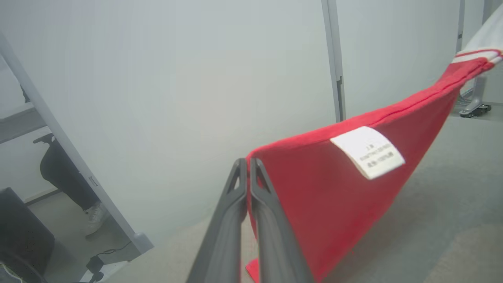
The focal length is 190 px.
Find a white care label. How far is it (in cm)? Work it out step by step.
Location: (376, 157)
Opposite edges: (350, 131), (389, 171)
Size in pixels = √((389 − 350)² + (171 − 131)²) = 56 px
Physical size ≈ 2.8 cm
Depth = focal length × physical size ÷ size in pixels = 190 × 2.8 ÷ 56 = 9.5 cm
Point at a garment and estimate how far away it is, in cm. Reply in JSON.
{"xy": [60, 173], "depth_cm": 116.1}
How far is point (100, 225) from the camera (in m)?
1.33
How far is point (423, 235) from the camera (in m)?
0.28
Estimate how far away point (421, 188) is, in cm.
35.0
